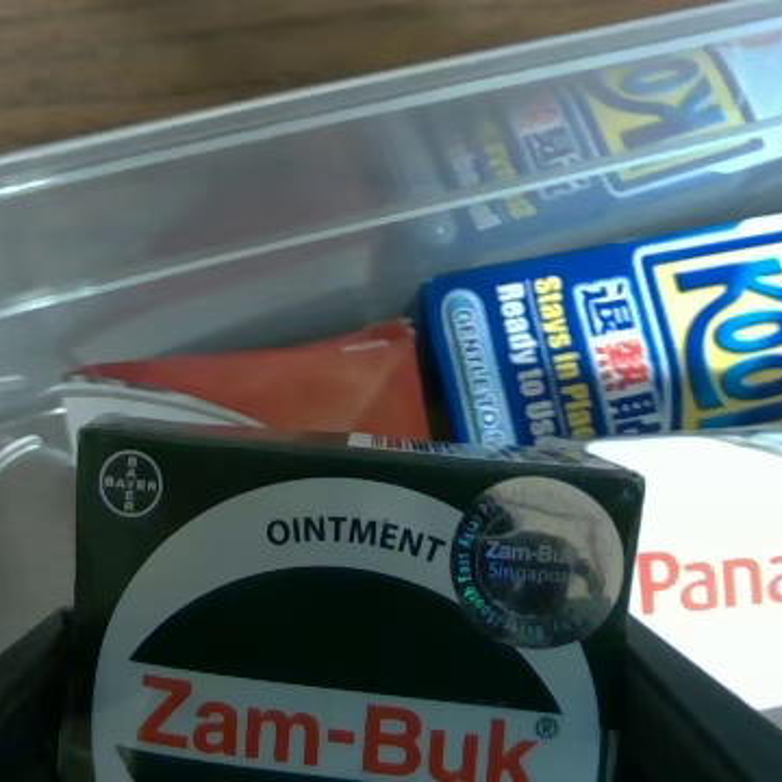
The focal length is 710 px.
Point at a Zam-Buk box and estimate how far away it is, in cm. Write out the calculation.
Location: (350, 589)
Edge pixels: (74, 598), (623, 626)
Size in the image = sqrt((623 - 74)^2 + (626 - 598)^2) = 550 px
Actual size ≈ 6.0 cm
Distance = focal length * actual size / size in the image = 710 * 6.0 / 550 = 7.7 cm
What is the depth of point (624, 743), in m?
0.076
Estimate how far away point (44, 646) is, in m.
0.080
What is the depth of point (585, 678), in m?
0.075
